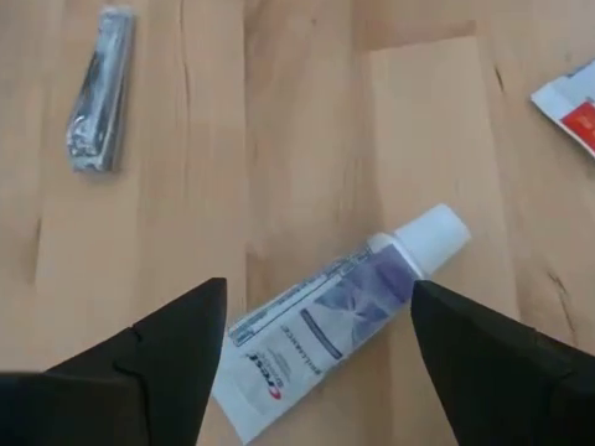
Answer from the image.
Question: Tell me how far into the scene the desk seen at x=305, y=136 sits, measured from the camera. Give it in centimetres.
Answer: 15.7 cm

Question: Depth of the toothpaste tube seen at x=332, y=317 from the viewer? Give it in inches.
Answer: 4.9 in

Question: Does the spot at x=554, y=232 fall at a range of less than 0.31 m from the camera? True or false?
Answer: True

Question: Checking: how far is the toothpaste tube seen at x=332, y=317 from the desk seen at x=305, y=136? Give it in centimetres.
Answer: 7.1 cm

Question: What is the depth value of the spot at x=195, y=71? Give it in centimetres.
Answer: 17.3 cm

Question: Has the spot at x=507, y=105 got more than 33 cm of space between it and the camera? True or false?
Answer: False

